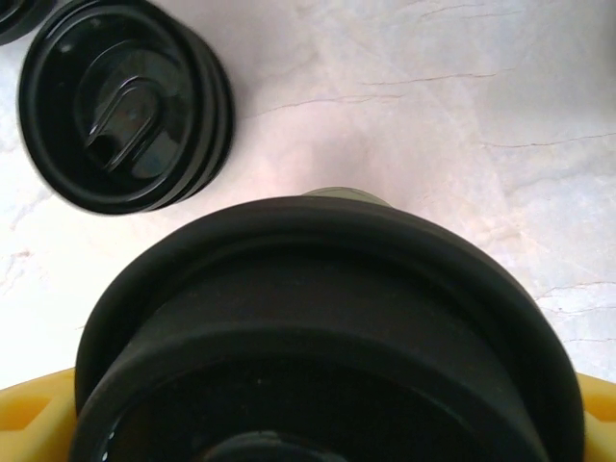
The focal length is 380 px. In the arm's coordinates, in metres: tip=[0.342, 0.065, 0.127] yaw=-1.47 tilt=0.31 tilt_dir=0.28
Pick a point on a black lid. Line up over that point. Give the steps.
Black lid: pixel (327, 327)
Spot straight below the gripper: (320, 263)
Error right in the picture: about 0.004 m
Error up in the picture: about 0.032 m (measured parallel to the ground, though from here the point appears below the landing spot)
Picture right, in the arm's axes = (cos(yaw), sin(yaw)) = (cos(-1.47), sin(-1.47)) = (0.101, -0.995)
Picture up, in the arm's axes = (-sin(yaw), cos(yaw)) = (0.995, 0.101)
Move = error right * picture right + error up * picture up = 0.004 * (0.101, -0.995) + 0.032 * (0.995, 0.101) = (0.032, -0.001) m
Goal = tip + move = (0.342, 0.065) + (0.032, -0.001) = (0.374, 0.064) m
Distance to move = sqrt(0.032^2 + (-0.001)^2) = 0.032 m
Lined up to begin with (within 0.02 m)? 0.032 >= 0.02, so no
